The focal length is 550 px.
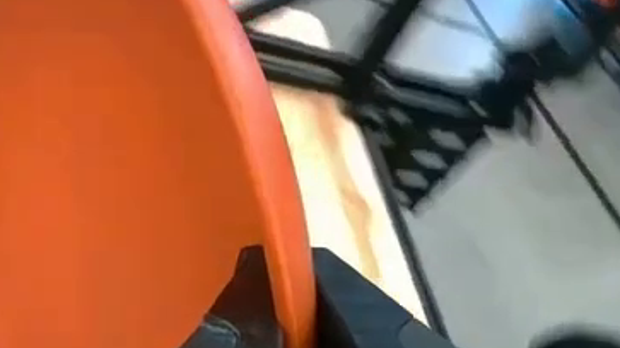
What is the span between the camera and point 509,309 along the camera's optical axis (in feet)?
5.755

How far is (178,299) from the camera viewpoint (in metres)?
0.132

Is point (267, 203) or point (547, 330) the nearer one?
point (267, 203)

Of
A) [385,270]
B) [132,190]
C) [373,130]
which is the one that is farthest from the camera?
[373,130]

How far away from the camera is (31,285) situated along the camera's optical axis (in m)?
0.162

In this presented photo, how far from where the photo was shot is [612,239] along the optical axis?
2314 mm

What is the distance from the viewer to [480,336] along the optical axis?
1623 mm

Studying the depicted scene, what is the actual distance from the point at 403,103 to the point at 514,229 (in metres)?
1.462

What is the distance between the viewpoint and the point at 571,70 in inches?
30.39

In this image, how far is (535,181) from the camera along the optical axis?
2.360 metres

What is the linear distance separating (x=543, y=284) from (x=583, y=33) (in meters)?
1.342

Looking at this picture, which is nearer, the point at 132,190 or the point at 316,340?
the point at 316,340

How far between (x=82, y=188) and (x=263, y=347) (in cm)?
10.3

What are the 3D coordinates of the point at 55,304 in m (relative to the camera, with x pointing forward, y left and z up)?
(0.158, 0.077, -0.039)

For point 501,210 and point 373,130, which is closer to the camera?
point 373,130

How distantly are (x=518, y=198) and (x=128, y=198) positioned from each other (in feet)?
7.339

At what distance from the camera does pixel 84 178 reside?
0.149 metres

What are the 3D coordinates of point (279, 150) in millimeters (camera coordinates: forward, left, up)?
(85, 5, 3)

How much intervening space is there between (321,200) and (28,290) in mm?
430

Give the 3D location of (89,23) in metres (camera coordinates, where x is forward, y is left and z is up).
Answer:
(0.132, 0.055, 0.037)

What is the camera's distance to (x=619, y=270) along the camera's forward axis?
7.154 ft

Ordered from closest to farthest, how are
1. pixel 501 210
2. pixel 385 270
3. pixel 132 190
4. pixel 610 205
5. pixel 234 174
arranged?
pixel 234 174, pixel 132 190, pixel 385 270, pixel 501 210, pixel 610 205

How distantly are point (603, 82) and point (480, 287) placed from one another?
2.276 metres
